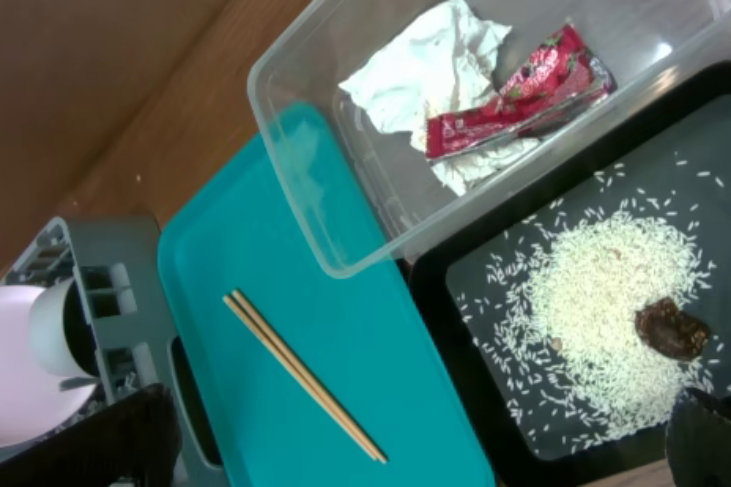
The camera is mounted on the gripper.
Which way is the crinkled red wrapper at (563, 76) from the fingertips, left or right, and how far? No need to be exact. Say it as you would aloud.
right: ten centimetres
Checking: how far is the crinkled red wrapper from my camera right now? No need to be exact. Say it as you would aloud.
thirty-five centimetres
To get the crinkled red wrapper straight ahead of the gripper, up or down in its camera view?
up
